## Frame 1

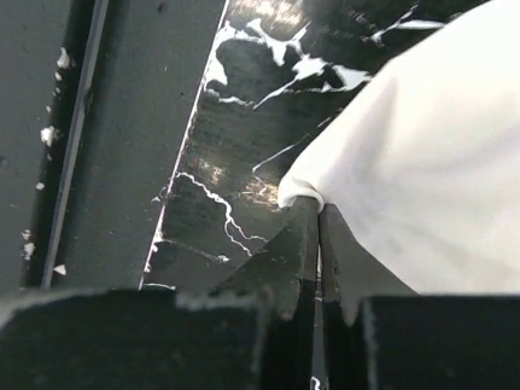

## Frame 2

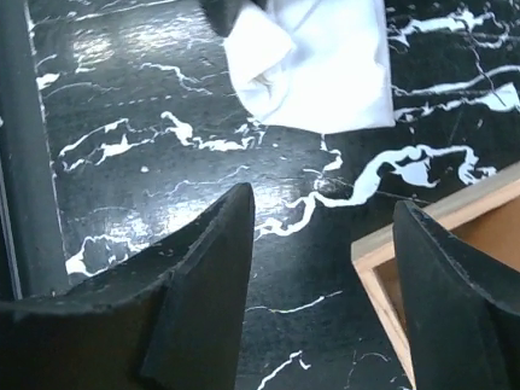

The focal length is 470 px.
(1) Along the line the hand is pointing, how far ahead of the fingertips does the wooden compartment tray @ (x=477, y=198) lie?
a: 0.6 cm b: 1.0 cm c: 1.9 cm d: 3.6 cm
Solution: d: 3.6 cm
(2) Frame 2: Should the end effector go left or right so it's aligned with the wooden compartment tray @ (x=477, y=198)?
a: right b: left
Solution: a: right
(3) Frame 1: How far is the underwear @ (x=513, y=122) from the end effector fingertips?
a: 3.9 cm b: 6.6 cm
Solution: b: 6.6 cm
